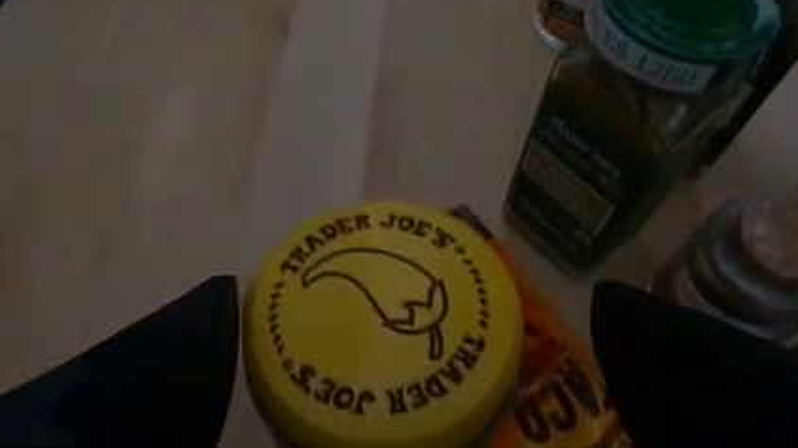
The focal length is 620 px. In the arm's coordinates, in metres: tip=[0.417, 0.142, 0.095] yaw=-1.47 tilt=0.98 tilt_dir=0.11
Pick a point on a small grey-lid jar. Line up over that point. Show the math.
Small grey-lid jar: at (768, 261)
Spot straight below the gripper: (427, 301)
Offset right in the image ≈ 0.099 m
Offset up in the image ≈ 0.035 m
Image right, in the arm's axes = (cos(yaw), sin(yaw)) = (cos(-1.47), sin(-1.47)) = (0.101, -0.995)
Image up, in the arm's axes = (-sin(yaw), cos(yaw)) = (0.995, 0.101)
Move = offset right × image right + offset up × image up = 0.099 × (0.101, -0.995) + 0.035 × (0.995, 0.101) = (0.045, -0.095) m
Goal = tip + move = (0.417, 0.142) + (0.045, -0.095) = (0.462, 0.047) m
Distance to move = √(0.045² + (-0.095)²) = 0.105 m
Lined up before moving (within 0.02 m)? 0.105 ≥ 0.02, so no
